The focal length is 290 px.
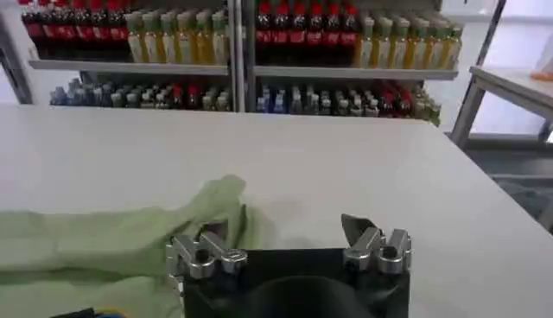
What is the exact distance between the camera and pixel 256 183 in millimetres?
394

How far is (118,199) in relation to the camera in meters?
0.356

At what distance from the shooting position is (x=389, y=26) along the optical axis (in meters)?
1.167

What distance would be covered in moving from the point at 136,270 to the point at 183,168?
0.184m

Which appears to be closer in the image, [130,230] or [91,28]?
[130,230]

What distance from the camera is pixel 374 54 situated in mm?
1224

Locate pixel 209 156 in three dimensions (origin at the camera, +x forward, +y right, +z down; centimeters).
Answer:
(44.9, -11.1, -1.2)

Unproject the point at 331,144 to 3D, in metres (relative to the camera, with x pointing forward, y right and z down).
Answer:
(0.498, 0.089, -0.035)

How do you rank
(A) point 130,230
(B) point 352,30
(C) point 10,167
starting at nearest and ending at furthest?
(A) point 130,230 < (C) point 10,167 < (B) point 352,30

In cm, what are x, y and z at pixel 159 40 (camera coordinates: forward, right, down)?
(122.2, -51.9, -53.5)

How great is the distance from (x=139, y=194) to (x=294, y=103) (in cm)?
103.8

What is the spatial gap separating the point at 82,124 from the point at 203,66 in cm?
77.8

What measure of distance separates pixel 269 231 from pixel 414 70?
1192 mm

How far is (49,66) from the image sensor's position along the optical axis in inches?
49.14

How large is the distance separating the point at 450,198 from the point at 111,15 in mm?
1392

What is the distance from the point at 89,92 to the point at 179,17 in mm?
565

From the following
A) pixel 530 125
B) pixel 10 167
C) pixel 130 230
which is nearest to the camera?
pixel 130 230

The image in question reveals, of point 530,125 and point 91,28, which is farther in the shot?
point 530,125

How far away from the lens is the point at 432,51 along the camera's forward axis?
1.210m

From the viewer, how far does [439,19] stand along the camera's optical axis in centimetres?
124.2

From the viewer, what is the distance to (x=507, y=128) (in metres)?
2.047

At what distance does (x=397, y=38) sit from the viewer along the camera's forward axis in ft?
3.905
